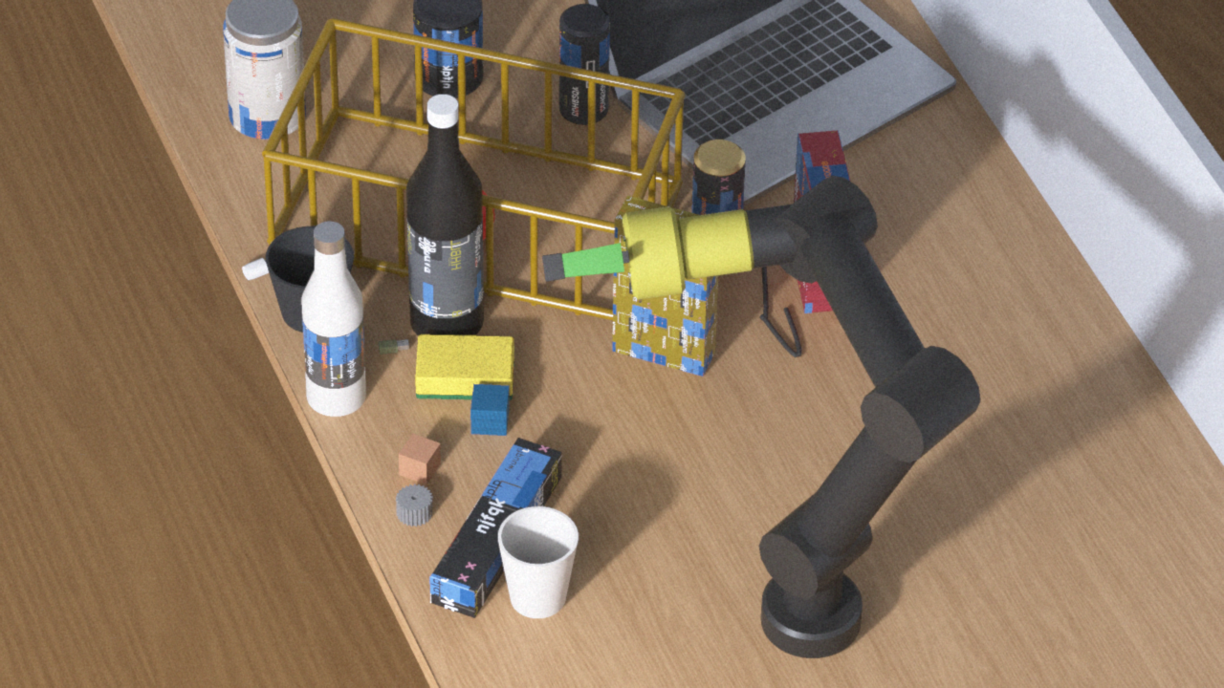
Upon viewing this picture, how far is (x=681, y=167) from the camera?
494.7cm

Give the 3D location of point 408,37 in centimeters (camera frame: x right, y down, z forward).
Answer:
(-21.2, -32.0, 492.2)

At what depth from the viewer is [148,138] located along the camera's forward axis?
6.22 metres

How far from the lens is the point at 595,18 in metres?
4.95

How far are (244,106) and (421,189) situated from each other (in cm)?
38.0

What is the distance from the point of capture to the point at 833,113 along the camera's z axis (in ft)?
16.51

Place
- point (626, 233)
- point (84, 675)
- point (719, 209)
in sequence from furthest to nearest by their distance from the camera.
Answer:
point (84, 675), point (719, 209), point (626, 233)

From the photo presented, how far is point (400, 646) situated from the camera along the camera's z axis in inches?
221.04

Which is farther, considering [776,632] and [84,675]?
[84,675]

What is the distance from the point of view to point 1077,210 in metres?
4.88

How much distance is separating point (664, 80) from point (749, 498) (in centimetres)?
59.8

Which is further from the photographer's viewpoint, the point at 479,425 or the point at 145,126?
the point at 145,126

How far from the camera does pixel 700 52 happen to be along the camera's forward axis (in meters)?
5.09

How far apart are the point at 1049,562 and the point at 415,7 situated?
941 mm

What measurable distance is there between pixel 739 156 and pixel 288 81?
1.644 feet

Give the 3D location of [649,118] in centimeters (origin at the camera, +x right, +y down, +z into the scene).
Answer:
(4.0, -24.0, 502.3)

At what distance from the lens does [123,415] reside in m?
5.87
